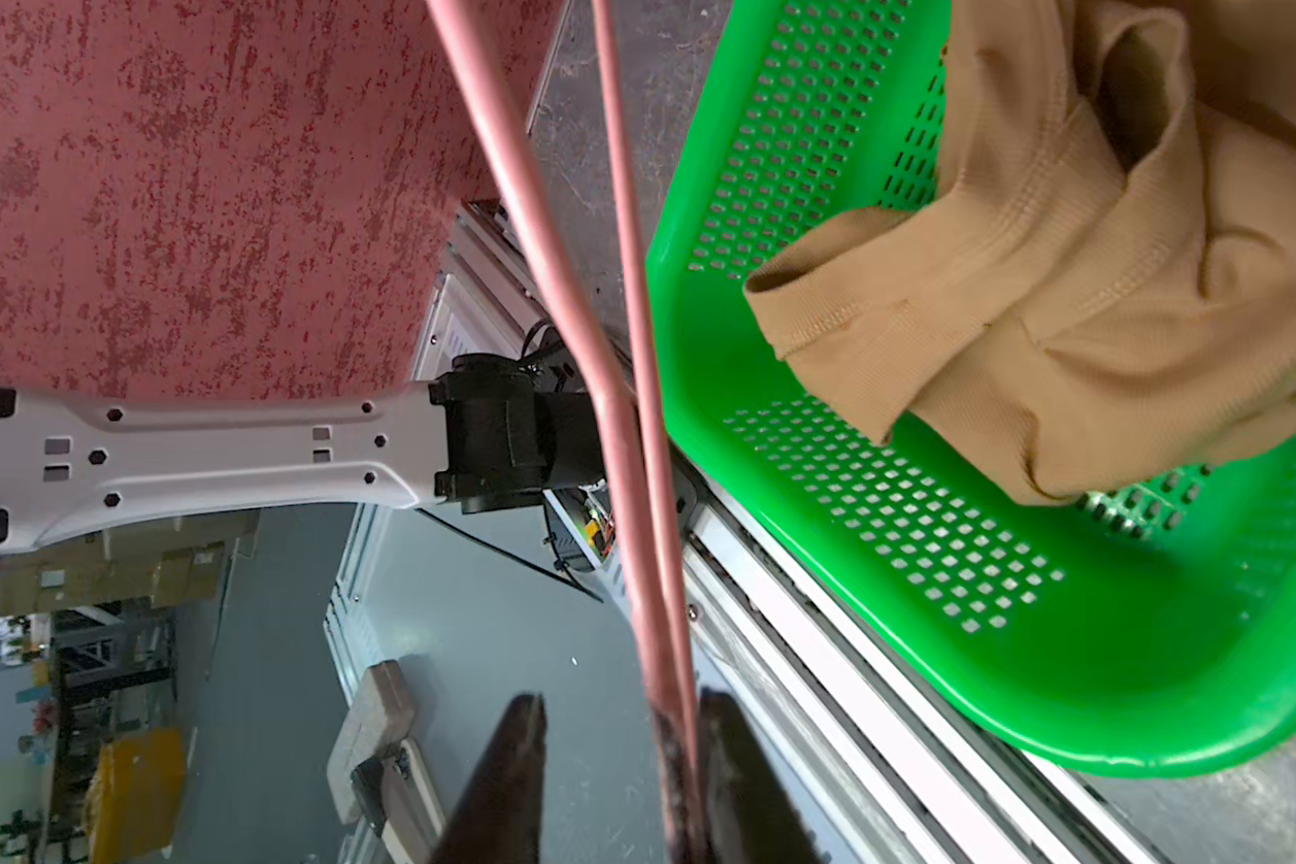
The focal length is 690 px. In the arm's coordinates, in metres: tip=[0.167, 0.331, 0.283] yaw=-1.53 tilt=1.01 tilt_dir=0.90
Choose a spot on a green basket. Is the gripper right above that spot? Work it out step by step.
Green basket: at (1142, 628)
Spot straight below the gripper: (1157, 549)
Offset right in the image ~ 0.003 m
Offset up in the image ~ -0.019 m
Image right, in the arm's axes = (cos(yaw), sin(yaw)) = (cos(-1.53), sin(-1.53)) = (0.041, -0.999)
Image up, in the arm's axes = (-sin(yaw), cos(yaw)) = (0.999, 0.041)
Move = offset right * image right + offset up * image up = 0.003 * (0.041, -0.999) + (-0.019) * (0.999, 0.041) = (-0.019, -0.004) m
New position = tip + move = (0.167, 0.331) + (-0.019, -0.004) = (0.148, 0.327) m
Length of the move = sqrt((-0.019)**2 + (-0.004)**2) = 0.019 m
Lined up (within 0.02 m)? 0.019 < 0.02, so yes
